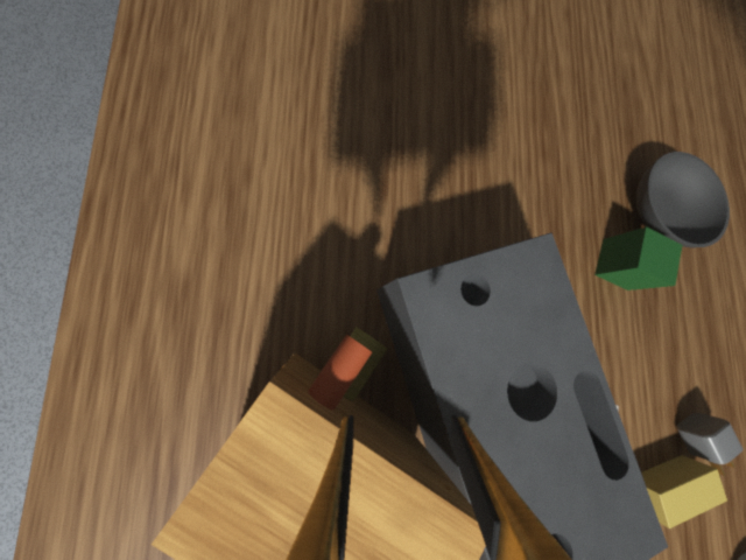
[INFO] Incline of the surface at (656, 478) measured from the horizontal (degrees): 90
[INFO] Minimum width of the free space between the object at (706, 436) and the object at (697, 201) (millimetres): 146
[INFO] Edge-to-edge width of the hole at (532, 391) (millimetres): 33
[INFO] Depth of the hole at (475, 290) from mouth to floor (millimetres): 15
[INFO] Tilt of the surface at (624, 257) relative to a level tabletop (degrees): 90
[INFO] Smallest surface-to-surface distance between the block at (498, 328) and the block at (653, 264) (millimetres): 91
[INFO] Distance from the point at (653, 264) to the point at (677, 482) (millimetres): 171
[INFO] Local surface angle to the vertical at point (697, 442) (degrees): 1
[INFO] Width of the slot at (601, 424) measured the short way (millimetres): 20
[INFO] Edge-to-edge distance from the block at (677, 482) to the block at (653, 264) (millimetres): 149
